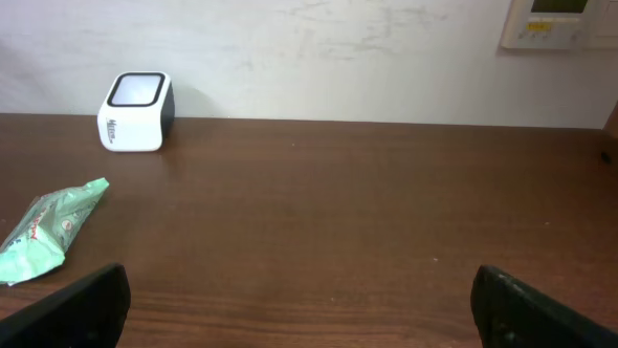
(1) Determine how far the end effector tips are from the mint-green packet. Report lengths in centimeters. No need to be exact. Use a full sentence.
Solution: From the fingertips, the distance to the mint-green packet comes to 30 centimeters.
